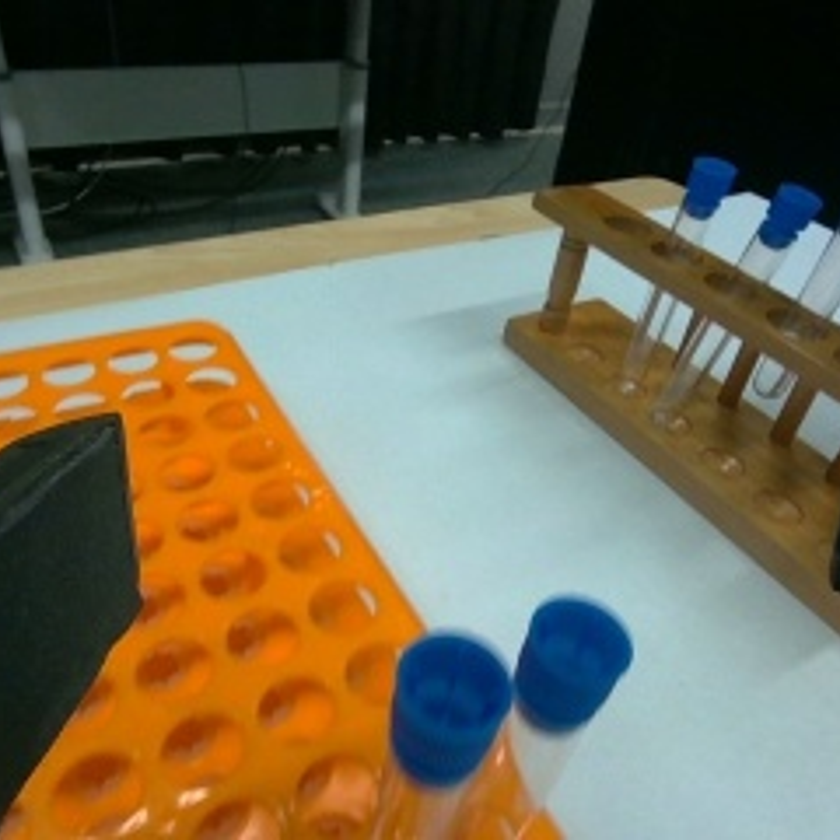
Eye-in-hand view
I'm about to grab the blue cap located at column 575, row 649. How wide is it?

roughly 0.014 meters

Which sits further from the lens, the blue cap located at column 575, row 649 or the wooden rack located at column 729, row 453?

The wooden rack is the more distant one.

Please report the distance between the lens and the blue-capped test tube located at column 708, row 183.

Maybe 0.290 meters.

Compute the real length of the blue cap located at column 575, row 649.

close to 0.021 meters

